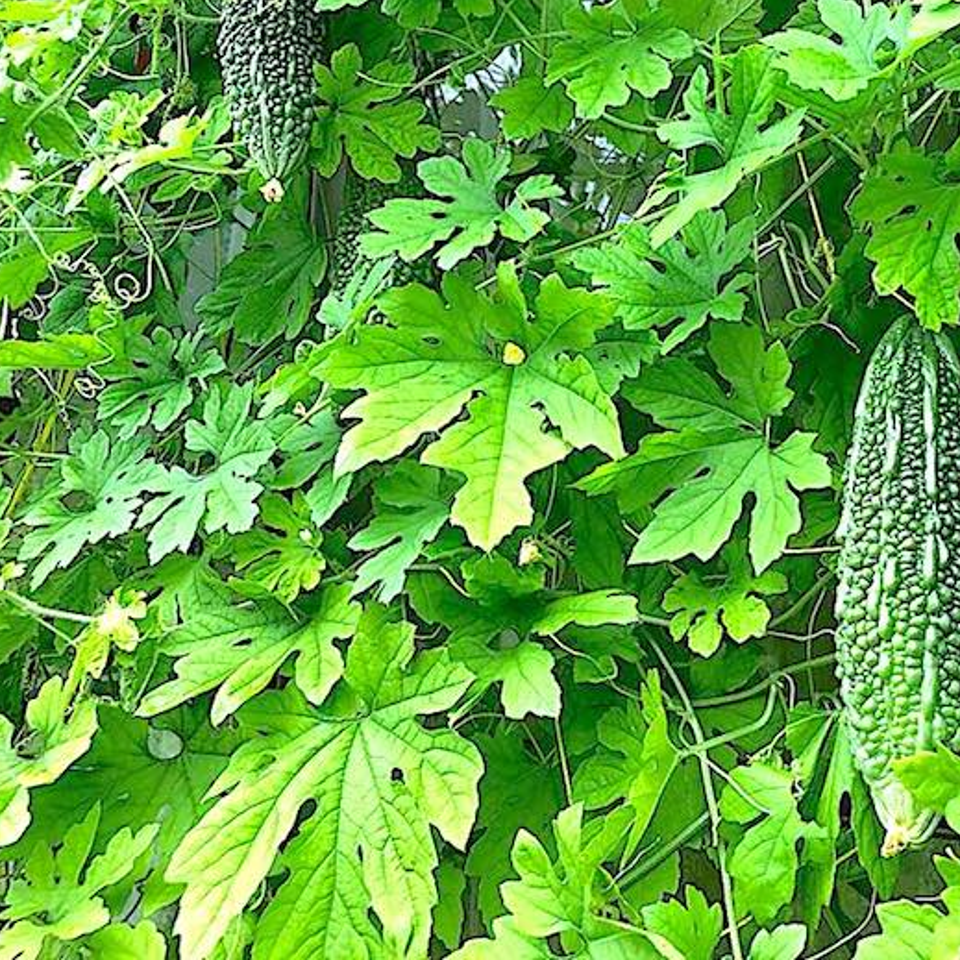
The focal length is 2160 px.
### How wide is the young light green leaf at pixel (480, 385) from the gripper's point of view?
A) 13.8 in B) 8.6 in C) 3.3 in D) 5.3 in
D

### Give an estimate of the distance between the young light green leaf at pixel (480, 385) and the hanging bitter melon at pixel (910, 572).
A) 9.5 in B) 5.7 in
A

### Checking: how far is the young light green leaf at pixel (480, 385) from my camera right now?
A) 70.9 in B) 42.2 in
B

